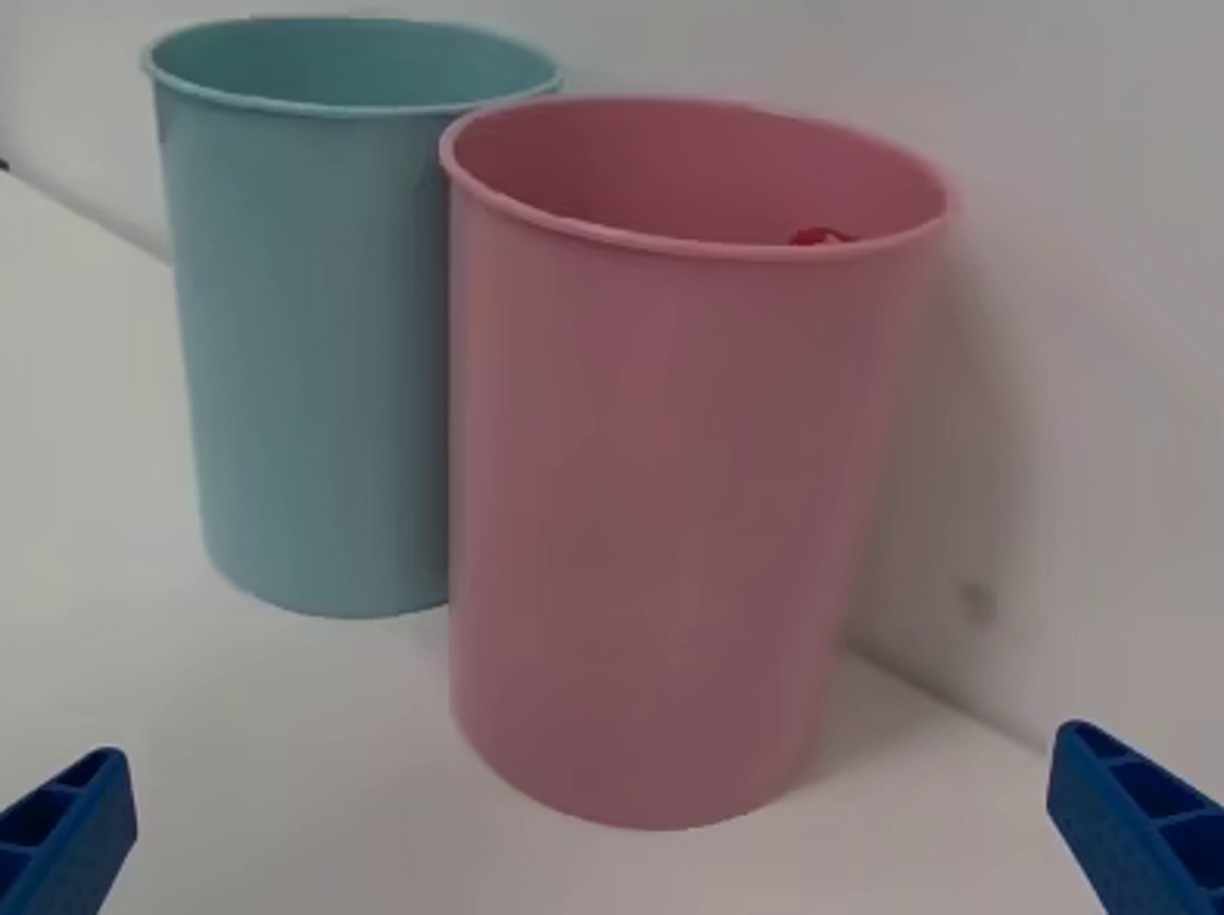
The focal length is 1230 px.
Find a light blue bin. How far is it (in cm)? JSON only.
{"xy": [334, 312], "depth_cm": 45.1}
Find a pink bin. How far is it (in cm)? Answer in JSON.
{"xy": [686, 496], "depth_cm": 36.6}
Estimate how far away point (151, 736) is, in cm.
45.4
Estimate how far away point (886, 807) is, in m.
0.451
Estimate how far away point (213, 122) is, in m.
0.427
